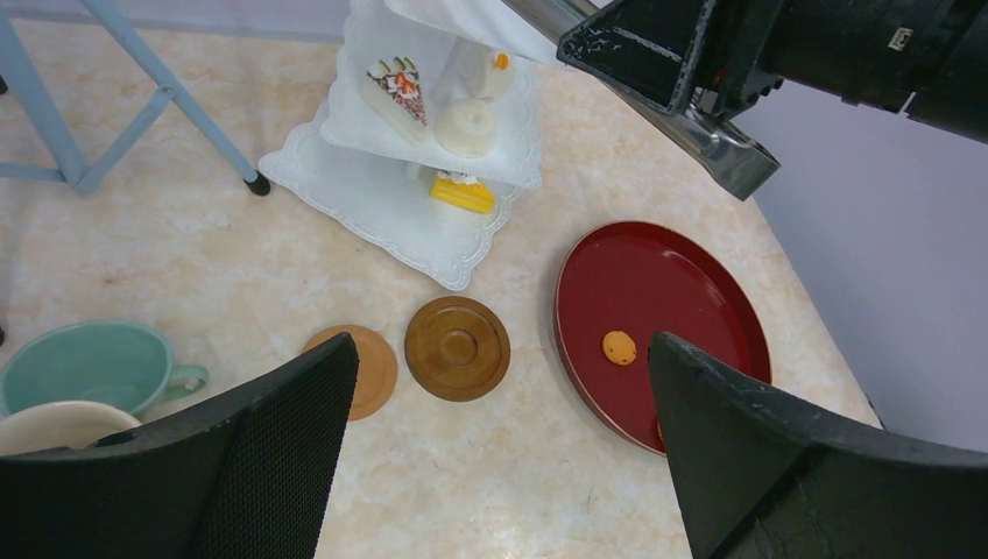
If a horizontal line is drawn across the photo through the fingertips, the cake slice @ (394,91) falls above it.
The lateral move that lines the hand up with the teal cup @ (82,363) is 314 millimetres to the left.
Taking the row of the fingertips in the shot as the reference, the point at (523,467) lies below it.
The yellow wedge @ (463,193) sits 446 millimetres from the gripper's fingertips.
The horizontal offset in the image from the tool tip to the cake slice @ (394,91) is 93 millimetres to the left.
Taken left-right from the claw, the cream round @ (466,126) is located 33 millimetres to the left.
